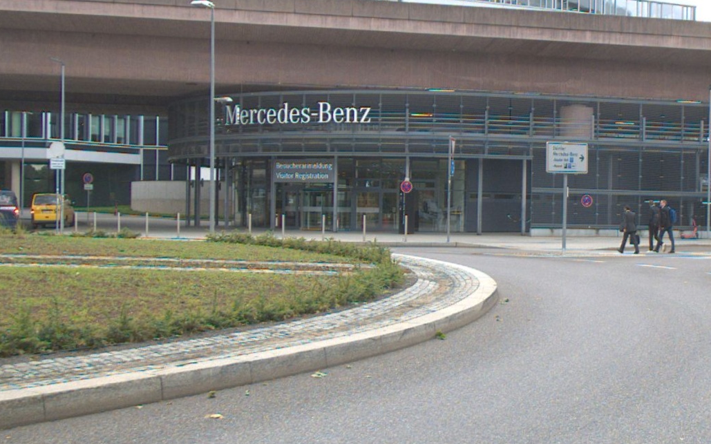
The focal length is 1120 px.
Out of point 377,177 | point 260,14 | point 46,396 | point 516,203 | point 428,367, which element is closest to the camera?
point 46,396

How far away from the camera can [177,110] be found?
6848cm

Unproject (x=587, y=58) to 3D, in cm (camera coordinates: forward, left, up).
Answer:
(6504, -1372, 926)

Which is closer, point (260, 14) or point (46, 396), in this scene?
point (46, 396)

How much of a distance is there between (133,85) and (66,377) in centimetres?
5701

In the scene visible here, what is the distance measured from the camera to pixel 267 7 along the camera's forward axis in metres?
58.6

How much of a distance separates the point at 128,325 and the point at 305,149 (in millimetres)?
50276

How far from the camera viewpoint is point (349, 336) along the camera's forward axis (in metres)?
10.8

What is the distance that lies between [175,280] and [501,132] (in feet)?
187

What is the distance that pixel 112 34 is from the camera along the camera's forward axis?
61.5 m

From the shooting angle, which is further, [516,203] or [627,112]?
[627,112]

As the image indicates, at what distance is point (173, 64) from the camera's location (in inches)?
2447

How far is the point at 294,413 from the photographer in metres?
7.98

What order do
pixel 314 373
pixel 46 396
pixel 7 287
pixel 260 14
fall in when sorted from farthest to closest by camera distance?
pixel 260 14
pixel 7 287
pixel 314 373
pixel 46 396

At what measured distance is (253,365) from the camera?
353 inches

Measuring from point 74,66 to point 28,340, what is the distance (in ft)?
179

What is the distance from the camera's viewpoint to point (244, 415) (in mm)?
7949

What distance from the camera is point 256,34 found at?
199ft

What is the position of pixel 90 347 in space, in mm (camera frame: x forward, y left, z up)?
(9568, 2188, -999)

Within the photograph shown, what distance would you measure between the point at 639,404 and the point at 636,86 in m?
59.5

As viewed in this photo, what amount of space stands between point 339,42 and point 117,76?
12.1 metres

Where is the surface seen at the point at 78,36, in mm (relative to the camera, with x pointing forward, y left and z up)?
(61590, 14709, 9434)

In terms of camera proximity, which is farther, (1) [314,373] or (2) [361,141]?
(2) [361,141]
